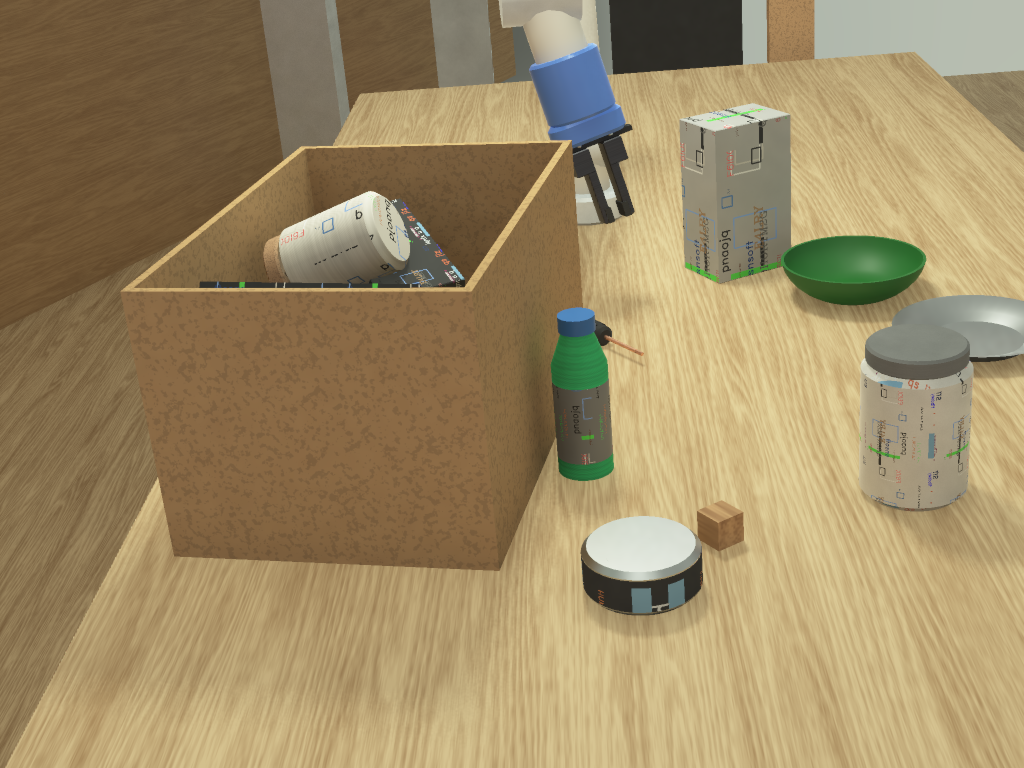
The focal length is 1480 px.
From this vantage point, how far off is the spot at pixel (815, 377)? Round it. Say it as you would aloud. One hundred thirty-five centimetres
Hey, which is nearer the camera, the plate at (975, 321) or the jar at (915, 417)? The jar
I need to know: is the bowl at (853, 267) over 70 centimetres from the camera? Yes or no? Yes
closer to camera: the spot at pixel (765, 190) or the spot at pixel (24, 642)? The spot at pixel (765, 190)
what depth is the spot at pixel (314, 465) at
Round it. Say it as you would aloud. One hundred eight centimetres
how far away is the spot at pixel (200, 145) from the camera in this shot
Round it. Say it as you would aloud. Four hundred sixty-eight centimetres
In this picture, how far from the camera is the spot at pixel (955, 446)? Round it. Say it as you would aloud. One hundred nine centimetres
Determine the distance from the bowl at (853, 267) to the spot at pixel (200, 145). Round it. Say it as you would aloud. Three hundred forty-five centimetres
